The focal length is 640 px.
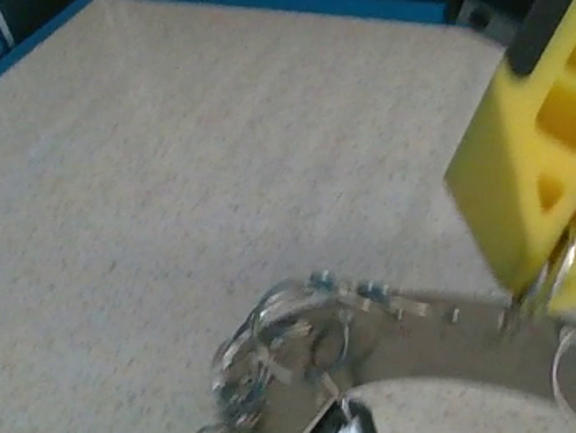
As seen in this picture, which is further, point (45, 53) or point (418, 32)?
point (45, 53)

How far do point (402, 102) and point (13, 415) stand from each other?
40.5 cm

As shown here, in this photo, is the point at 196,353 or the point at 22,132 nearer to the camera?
the point at 196,353

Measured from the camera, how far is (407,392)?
0.370m

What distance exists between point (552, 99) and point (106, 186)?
475mm

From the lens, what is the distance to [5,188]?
563 mm

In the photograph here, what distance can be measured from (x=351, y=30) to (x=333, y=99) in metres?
0.129

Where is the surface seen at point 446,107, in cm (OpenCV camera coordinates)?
(14.1, -9.5, 57.2)

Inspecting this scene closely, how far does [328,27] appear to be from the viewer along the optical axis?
2.315 ft

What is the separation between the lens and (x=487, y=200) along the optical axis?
0.124 meters

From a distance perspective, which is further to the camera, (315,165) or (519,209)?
(315,165)

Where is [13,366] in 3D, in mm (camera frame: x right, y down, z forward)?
(-181, 99, 419)

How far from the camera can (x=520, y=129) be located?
116 mm

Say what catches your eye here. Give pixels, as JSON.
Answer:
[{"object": "large silver metal keyring", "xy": [502, 349]}]

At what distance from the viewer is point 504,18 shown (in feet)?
0.583

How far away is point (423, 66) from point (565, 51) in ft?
1.728

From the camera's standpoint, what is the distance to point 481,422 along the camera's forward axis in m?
0.350

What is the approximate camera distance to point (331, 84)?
0.621m
